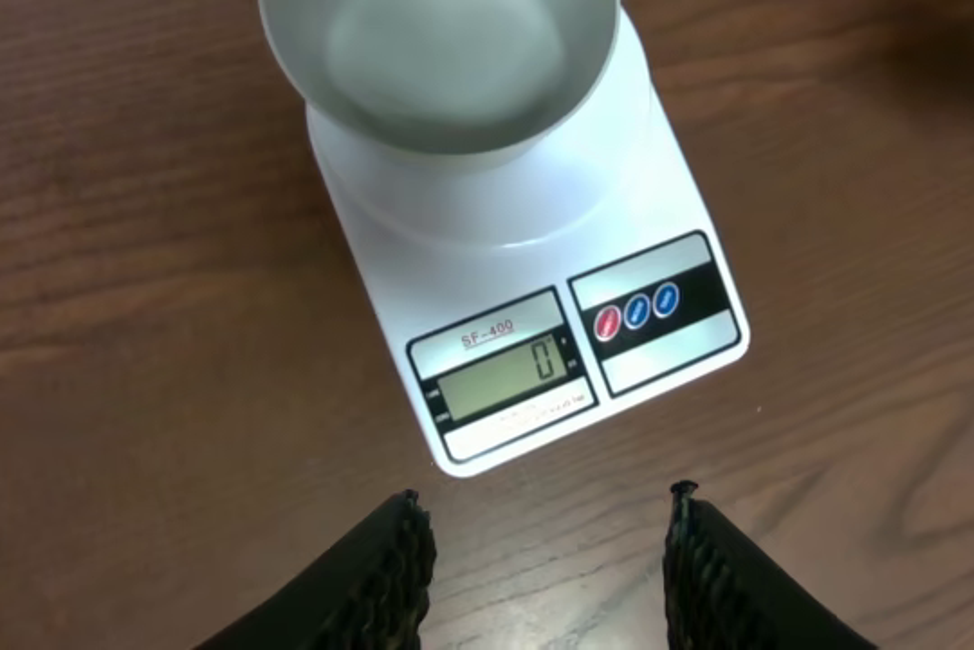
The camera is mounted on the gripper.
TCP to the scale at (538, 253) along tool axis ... 0.168 m
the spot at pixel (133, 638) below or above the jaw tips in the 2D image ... below
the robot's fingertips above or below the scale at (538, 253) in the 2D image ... below
